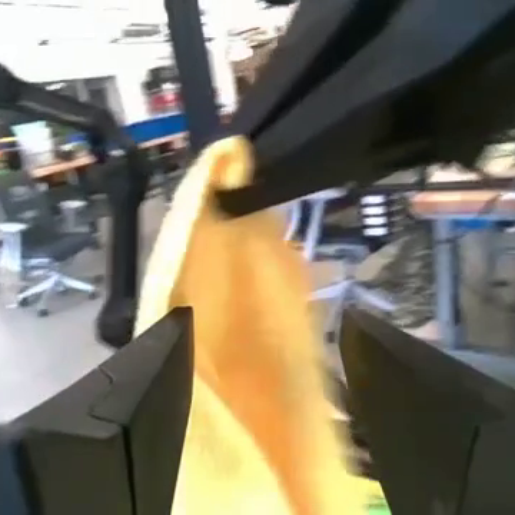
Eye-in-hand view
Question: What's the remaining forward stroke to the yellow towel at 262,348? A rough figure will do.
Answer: Estimated 1 cm.

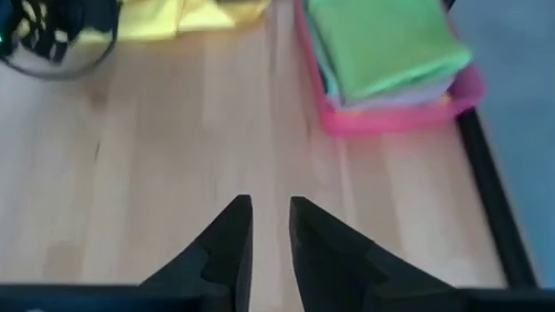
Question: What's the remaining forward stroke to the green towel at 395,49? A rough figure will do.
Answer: Estimated 37 cm.

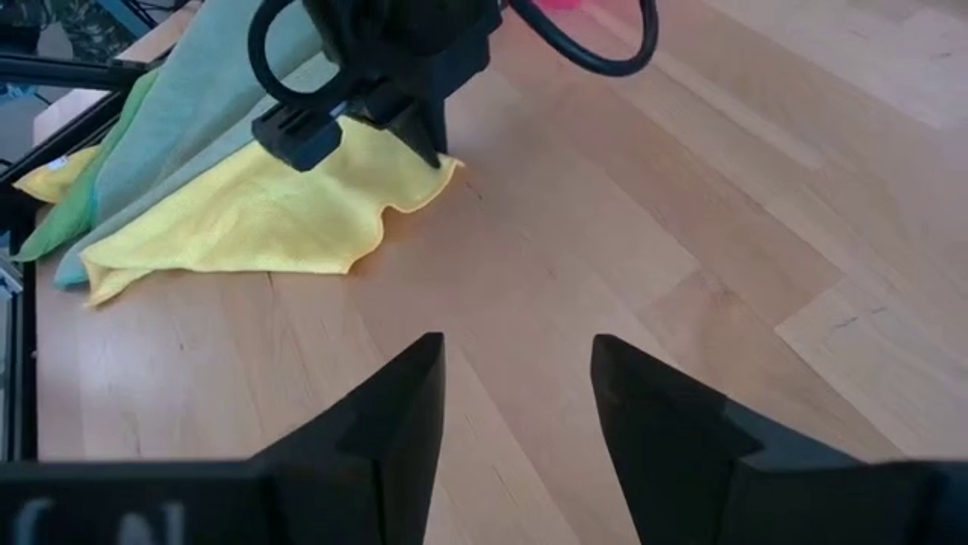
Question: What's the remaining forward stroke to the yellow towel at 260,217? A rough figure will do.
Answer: Estimated 29 cm.

